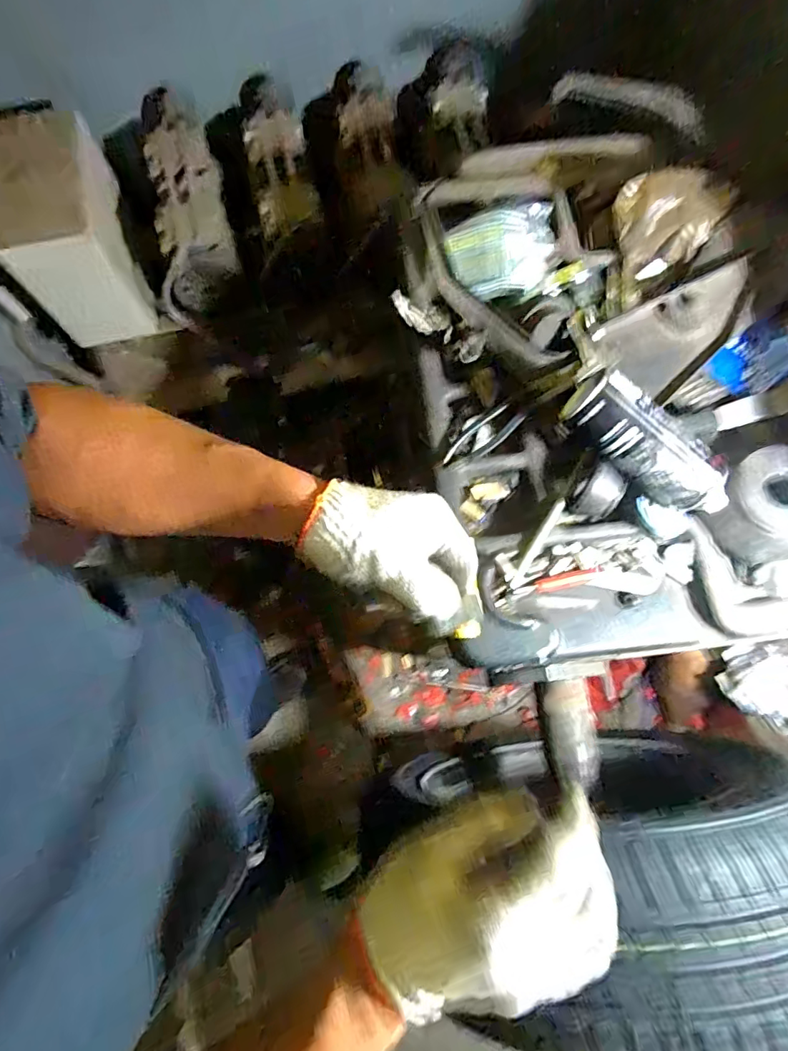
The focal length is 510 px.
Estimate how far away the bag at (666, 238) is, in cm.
63.0
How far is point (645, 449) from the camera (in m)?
0.492
